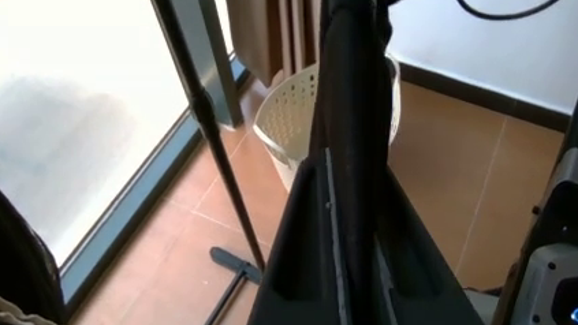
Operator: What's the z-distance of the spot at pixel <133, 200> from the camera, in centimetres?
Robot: Approximately 143.6 cm.
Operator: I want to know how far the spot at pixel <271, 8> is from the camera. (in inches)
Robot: Maybe 54.4 in.
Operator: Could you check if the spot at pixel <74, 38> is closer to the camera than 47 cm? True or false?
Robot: false
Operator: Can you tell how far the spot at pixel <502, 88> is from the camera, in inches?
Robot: It's 58.7 in away.
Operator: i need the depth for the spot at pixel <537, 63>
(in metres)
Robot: 1.350 m or so.
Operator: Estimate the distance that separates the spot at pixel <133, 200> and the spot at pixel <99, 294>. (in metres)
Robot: They're about 0.304 m apart.
